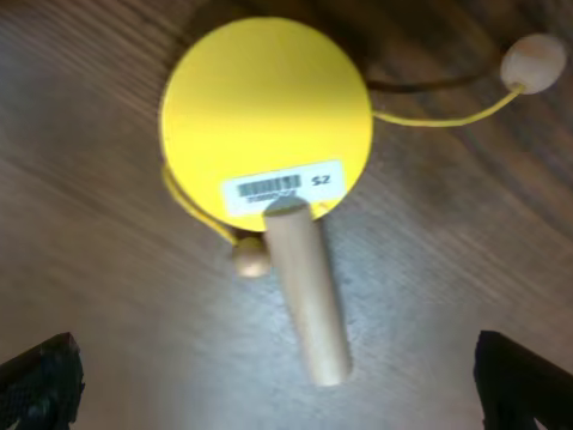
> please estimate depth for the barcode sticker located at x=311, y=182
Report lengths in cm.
about 9.8cm
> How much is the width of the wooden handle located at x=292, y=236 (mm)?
about 14mm
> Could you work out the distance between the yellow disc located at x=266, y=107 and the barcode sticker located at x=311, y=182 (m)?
about 0.022m
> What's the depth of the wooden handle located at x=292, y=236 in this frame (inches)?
about 4.0in
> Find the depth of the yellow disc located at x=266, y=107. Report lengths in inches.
about 3.5in
